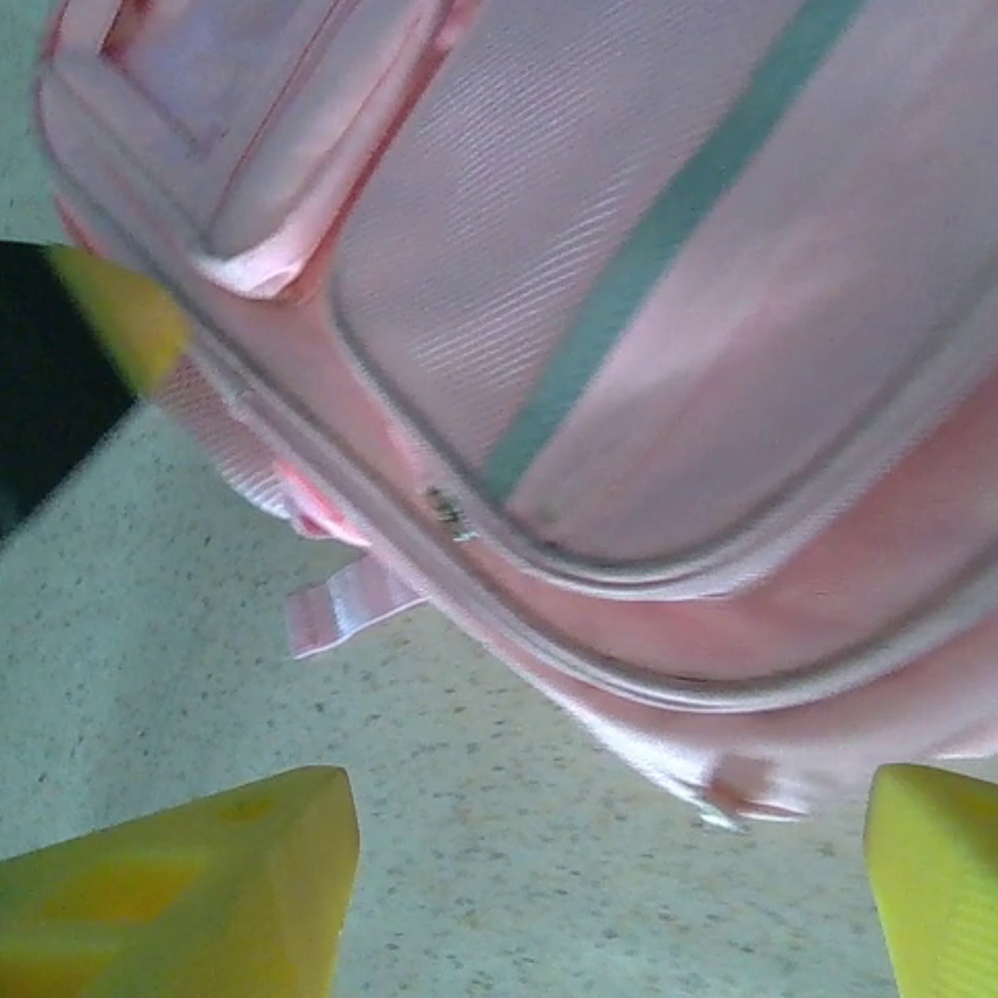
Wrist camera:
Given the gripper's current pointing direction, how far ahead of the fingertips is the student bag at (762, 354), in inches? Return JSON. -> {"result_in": 2.9}
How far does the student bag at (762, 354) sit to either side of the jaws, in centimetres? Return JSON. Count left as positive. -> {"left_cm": -2.7}
